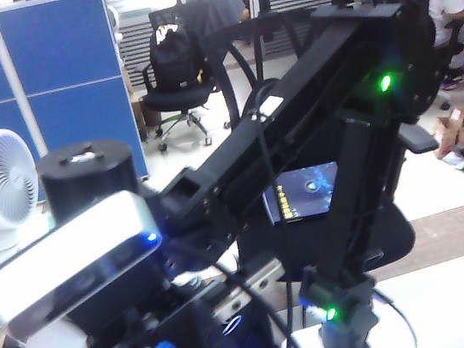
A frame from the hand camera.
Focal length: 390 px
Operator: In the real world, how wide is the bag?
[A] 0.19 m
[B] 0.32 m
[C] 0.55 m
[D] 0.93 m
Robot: [B]
